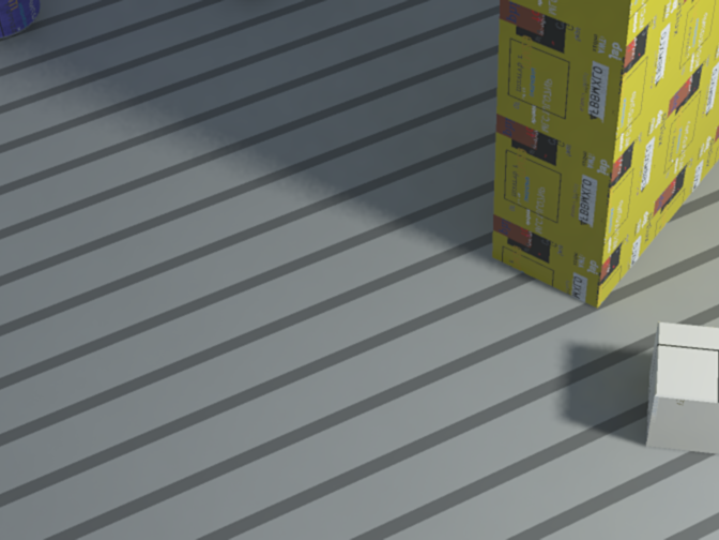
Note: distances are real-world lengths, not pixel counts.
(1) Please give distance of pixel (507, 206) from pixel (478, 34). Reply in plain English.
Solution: Measured point to point, pixel (507, 206) and pixel (478, 34) are 187 mm apart.
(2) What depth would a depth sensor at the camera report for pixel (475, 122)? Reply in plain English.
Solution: Pixel (475, 122) appears at a camera distance of 795 mm.
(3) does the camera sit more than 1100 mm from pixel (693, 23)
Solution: No.
